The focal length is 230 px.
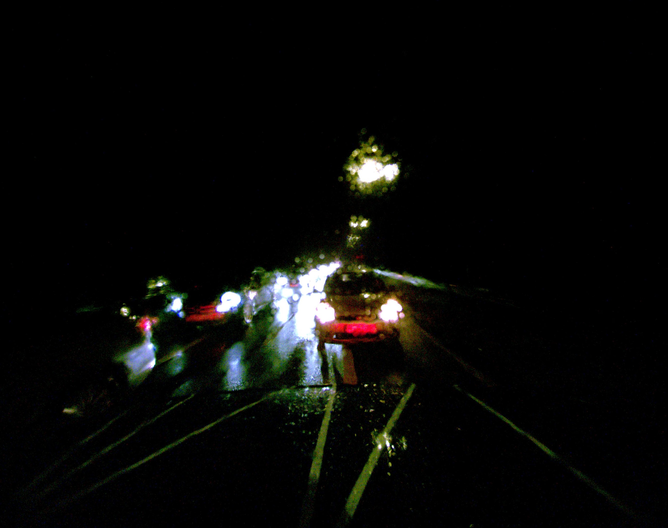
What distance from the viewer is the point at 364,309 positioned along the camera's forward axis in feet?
14.1

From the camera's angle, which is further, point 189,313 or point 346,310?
point 189,313

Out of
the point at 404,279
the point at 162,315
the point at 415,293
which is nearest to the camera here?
the point at 162,315

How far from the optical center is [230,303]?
19.1 feet

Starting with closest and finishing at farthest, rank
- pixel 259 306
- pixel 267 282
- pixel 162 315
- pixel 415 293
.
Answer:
pixel 162 315, pixel 259 306, pixel 267 282, pixel 415 293

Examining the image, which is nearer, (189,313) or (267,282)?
(189,313)

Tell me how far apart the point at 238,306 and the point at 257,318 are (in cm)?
177

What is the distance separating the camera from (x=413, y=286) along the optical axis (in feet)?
38.0

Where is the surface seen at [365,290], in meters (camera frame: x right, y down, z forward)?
(0.77, 0.61, 6.11)

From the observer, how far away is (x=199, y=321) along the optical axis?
219 inches

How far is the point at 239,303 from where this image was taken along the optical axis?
6.05 meters

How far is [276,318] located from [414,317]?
14.3 feet

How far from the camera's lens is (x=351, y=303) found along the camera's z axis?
438 cm

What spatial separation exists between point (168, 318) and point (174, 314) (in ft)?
1.75

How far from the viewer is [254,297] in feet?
23.0

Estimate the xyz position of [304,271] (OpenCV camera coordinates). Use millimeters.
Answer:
(-2087, 304, 15766)

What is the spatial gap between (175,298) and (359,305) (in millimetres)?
4302

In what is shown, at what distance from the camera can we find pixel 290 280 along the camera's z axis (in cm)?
1371

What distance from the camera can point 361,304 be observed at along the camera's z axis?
4541mm

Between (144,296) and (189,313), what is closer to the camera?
(189,313)

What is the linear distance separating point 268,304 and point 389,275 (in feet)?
37.8

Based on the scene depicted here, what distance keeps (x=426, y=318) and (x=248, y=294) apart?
203 inches

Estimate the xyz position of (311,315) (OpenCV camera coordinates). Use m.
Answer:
(-0.79, 1.65, 7.91)
